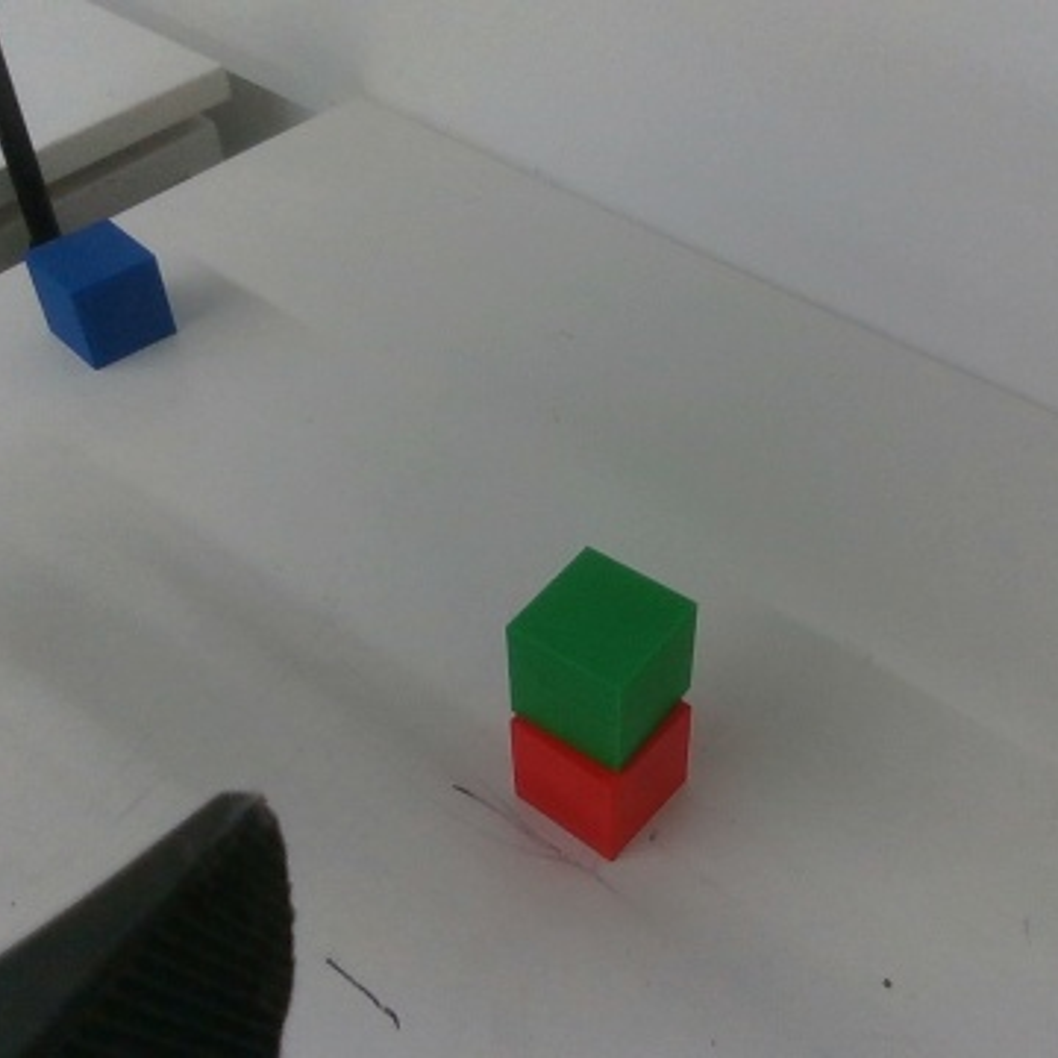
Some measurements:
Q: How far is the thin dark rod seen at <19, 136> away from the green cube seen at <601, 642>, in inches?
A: ~23.3 inches
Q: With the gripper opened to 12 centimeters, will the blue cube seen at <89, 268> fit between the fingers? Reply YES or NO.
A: YES
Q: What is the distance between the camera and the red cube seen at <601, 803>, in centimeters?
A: ~49.1 centimeters
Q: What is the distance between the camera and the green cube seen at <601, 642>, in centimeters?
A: ~45.1 centimeters
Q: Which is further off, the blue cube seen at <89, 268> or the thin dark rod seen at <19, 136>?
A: the thin dark rod
